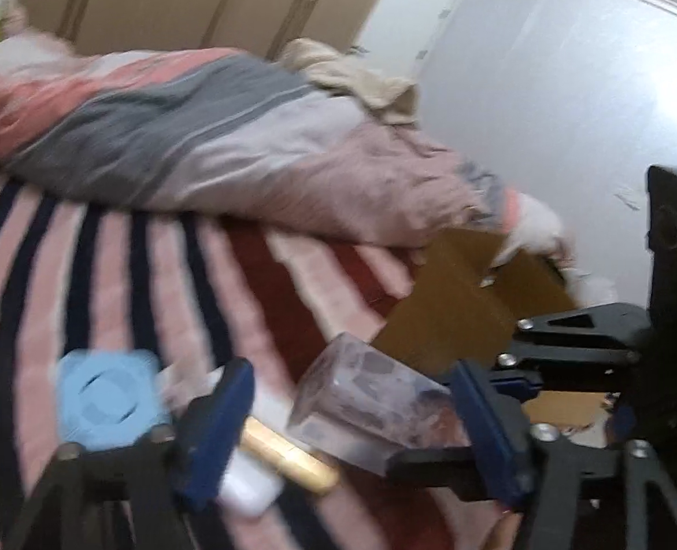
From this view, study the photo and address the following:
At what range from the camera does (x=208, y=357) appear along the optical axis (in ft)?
0.980

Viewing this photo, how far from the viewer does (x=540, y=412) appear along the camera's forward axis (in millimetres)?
227

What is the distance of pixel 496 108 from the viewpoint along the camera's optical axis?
2230 millimetres

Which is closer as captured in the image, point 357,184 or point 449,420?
point 449,420

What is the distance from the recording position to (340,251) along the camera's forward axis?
1.801 feet

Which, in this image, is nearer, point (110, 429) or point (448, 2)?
point (110, 429)

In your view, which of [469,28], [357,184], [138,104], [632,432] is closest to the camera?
[632,432]

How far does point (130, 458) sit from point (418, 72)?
3417 mm

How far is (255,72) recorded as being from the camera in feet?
2.003

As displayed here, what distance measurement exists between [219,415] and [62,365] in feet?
0.641

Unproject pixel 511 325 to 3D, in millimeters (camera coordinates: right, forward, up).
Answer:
(110, 206, -33)

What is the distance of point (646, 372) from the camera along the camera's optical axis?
0.355 ft

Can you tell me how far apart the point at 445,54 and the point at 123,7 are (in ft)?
8.330

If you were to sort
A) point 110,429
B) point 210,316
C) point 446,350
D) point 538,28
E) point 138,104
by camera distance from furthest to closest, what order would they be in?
point 538,28 > point 138,104 > point 210,316 > point 446,350 > point 110,429

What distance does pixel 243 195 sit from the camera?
468 mm

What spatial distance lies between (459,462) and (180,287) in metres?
0.330

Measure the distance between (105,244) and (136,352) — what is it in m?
0.160

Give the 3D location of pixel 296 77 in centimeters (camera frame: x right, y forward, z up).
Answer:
(-9.6, 69.1, 43.2)

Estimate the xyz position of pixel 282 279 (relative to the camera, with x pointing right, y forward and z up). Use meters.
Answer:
(-0.068, 0.434, -0.005)

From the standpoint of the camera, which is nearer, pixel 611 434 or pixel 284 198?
pixel 611 434

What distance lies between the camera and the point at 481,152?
7.722 ft

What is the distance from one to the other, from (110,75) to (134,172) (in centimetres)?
29.3

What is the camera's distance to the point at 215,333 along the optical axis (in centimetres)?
32.2
